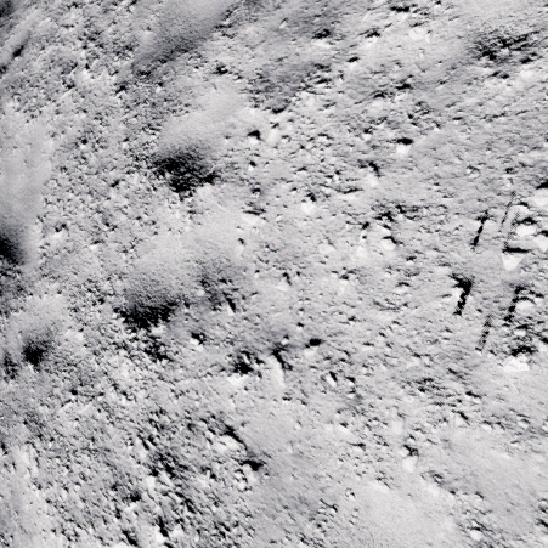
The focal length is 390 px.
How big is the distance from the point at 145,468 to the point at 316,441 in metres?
1.18

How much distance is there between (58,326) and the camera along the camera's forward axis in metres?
3.09

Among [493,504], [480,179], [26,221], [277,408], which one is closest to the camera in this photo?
[493,504]

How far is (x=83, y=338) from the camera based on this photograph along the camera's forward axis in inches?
114

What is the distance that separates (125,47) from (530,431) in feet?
13.4

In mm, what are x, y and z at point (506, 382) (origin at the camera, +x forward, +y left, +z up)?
(1618, -918, -437)

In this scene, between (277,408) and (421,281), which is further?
(277,408)

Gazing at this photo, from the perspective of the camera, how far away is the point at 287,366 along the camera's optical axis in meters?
2.06

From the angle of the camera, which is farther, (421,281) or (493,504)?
(421,281)

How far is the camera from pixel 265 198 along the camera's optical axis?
2387 mm

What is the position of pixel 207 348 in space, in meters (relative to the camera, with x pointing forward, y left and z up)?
(2.33, 0.42, -0.46)

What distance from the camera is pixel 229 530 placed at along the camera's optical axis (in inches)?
78.4

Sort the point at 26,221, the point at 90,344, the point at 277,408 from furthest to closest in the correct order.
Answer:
1. the point at 26,221
2. the point at 90,344
3. the point at 277,408

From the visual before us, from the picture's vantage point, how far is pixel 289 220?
2.27m

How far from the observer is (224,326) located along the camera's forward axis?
2313 mm

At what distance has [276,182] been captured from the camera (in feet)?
7.79

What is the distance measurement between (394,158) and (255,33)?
1.47m

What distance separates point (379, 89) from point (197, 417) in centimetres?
211

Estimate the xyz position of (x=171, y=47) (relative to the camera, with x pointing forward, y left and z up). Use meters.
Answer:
(3.21, 0.85, 1.84)

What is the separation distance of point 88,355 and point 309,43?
264 centimetres

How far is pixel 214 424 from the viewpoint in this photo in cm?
219

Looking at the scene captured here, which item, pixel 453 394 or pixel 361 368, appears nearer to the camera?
pixel 453 394

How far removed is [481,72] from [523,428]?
5.17 ft
